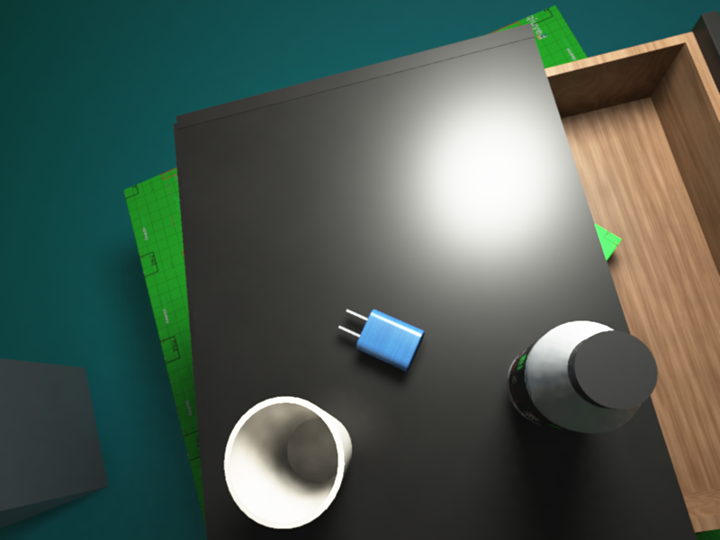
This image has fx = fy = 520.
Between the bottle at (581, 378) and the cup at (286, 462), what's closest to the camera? the bottle
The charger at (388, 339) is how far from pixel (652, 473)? 18.2 cm
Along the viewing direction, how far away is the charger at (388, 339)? 35.1 cm
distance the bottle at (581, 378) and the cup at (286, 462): 22.0 cm
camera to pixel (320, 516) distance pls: 34.6 cm
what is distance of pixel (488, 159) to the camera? 39.0 cm
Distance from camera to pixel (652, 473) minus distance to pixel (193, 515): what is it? -128.1 cm
